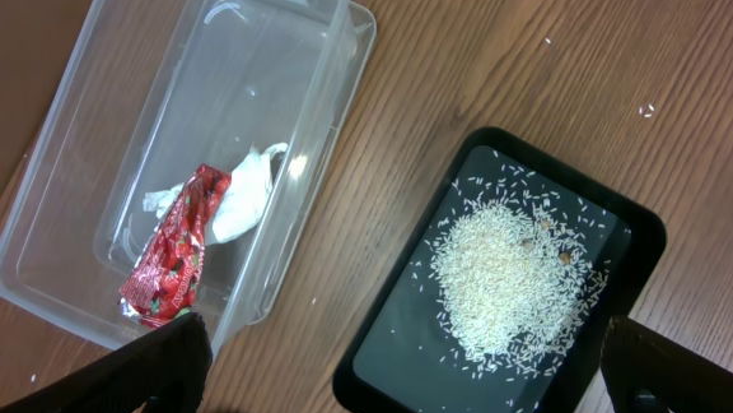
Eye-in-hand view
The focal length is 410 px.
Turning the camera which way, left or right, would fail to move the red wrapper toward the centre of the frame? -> Right.
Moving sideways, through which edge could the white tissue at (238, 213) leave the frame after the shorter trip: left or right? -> Left.
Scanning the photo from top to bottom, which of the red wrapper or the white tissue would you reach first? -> The white tissue.
